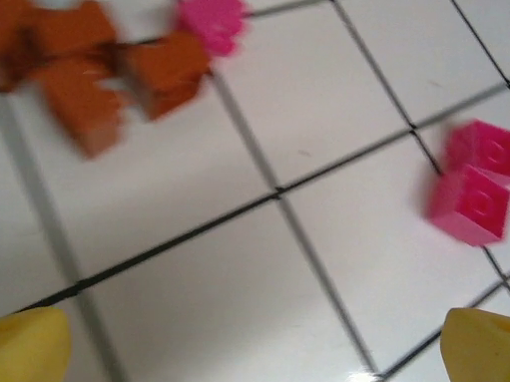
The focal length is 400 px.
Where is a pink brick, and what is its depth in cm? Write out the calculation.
Position in the image: (468, 203)
Edge pixels: (453, 236), (490, 178)
Size in the image = sqrt((490 - 453)^2 + (236 - 178)^2) = 69 px
Actual size: about 3.6 cm
Depth = focal length * actual size / size in the image = 400 * 3.6 / 69 = 20.9 cm
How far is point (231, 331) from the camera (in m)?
0.171
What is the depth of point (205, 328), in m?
0.168
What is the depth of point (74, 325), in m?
0.155
